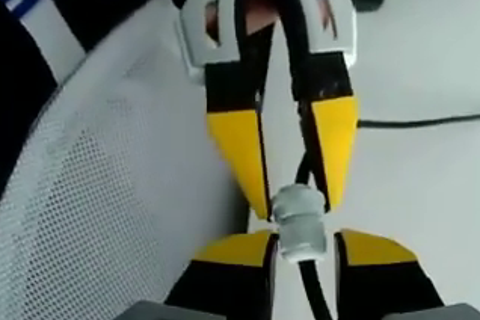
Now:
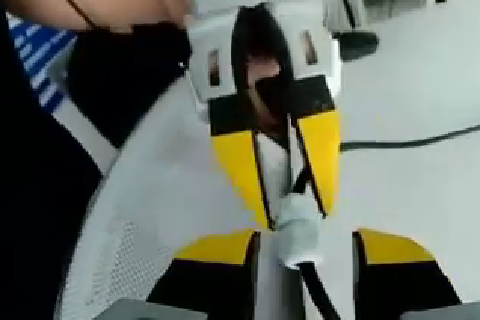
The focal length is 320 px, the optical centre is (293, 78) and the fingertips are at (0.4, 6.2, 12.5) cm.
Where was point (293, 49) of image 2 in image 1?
[308, 12]
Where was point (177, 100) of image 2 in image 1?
[154, 17]
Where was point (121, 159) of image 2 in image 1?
[84, 68]
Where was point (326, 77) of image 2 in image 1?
[345, 54]
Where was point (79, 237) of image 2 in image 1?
[23, 152]
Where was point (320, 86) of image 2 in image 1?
[338, 65]
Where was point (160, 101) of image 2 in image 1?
[137, 15]
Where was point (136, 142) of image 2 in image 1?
[104, 52]
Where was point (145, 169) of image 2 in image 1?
[107, 88]
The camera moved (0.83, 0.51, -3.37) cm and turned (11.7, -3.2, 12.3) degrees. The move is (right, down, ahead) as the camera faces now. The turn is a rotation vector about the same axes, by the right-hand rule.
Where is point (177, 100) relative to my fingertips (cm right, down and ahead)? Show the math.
Same point in image 1: (154, 17)
Lens distortion: too large to triangulate
Depth ≈ 32.2 cm
Right of the camera ≈ -12.3 cm
Down from the camera ≈ 2.3 cm
Offset = (right, down, depth) - fingertips = (-12.3, 2.3, 32.2) - (0.4, 6.2, 12.5) = (-12.7, -3.9, 19.7) cm
Between the fingers? no
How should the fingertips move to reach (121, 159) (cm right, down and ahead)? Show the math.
Same point in image 1: (84, 68)
Lens distortion: too large to triangulate
Depth ≈ 24.9 cm
Right of the camera ≈ -15.3 cm
Down from the camera ≈ 7.2 cm
Offset = (right, down, depth) - fingertips = (-15.3, 7.2, 24.9) - (0.4, 6.2, 12.5) = (-15.7, 1.0, 12.4) cm
Between the fingers? no
